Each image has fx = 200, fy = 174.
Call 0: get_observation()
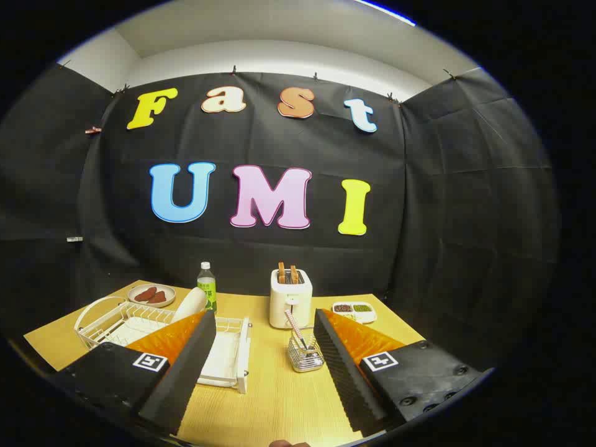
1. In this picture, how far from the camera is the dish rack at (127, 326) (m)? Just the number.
0.356
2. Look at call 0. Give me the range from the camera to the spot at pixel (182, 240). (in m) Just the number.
0.795
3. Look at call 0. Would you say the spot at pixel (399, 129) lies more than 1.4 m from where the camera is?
Nope.
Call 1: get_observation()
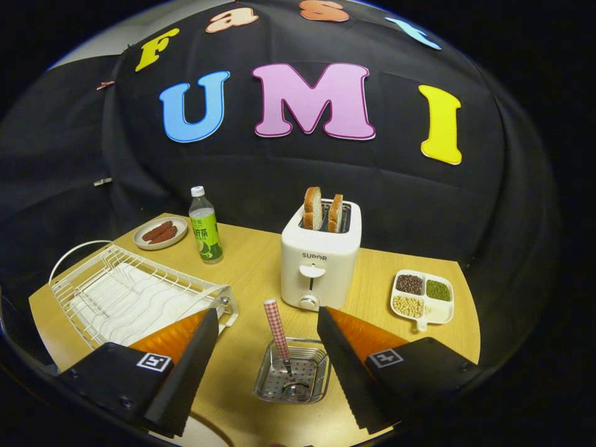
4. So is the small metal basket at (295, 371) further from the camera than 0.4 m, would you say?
Nope.
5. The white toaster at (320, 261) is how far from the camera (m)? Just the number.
0.275
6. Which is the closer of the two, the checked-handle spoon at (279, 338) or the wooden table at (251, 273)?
checked-handle spoon
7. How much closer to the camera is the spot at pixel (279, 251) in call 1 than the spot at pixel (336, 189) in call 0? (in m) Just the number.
0.410
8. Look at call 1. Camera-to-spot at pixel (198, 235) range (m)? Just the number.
0.417
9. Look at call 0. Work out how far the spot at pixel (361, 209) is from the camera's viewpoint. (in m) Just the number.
0.967
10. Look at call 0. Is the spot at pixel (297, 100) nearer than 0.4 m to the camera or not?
Nope.
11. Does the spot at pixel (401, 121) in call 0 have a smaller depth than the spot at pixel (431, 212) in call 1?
Nope.
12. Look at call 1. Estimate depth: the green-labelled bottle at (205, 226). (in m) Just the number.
0.411
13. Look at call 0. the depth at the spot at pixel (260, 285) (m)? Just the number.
0.867
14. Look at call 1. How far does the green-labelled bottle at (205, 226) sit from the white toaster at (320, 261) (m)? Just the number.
0.273
